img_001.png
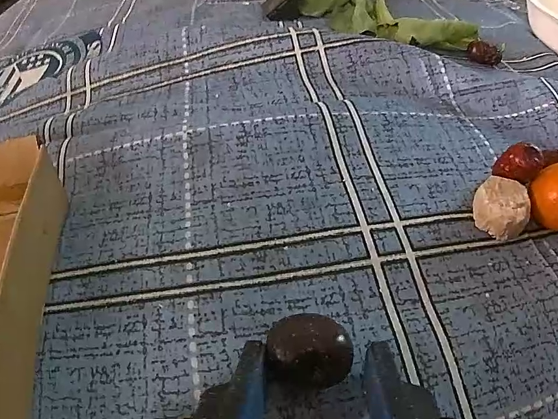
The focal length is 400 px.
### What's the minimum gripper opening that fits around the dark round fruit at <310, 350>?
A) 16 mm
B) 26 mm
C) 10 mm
B

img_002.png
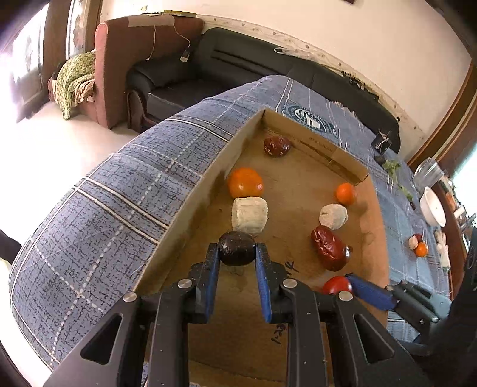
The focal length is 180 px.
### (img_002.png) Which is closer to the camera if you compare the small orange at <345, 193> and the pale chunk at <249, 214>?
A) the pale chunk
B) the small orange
A

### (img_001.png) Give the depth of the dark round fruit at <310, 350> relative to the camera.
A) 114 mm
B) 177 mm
A

